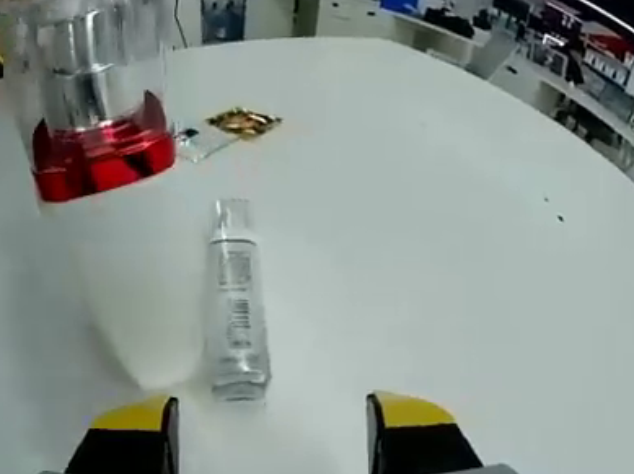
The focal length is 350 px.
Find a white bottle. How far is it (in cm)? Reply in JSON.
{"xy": [235, 334], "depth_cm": 15.1}
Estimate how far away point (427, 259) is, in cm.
23.4
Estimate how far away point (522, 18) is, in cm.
323.1
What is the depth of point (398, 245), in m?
0.243
